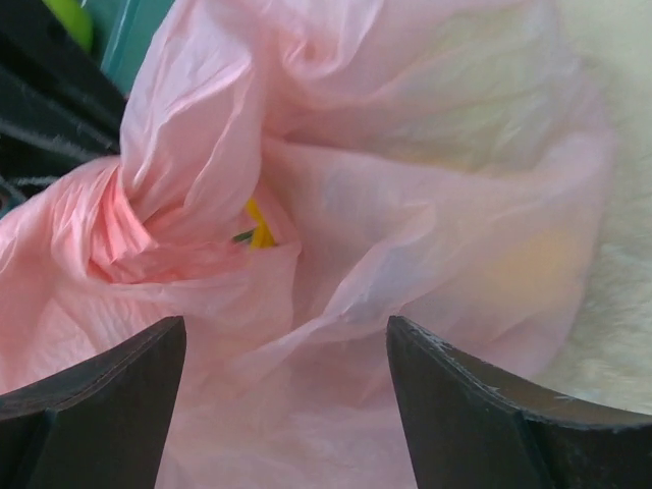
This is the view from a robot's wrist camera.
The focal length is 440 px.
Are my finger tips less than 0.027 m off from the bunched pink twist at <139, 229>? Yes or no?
no
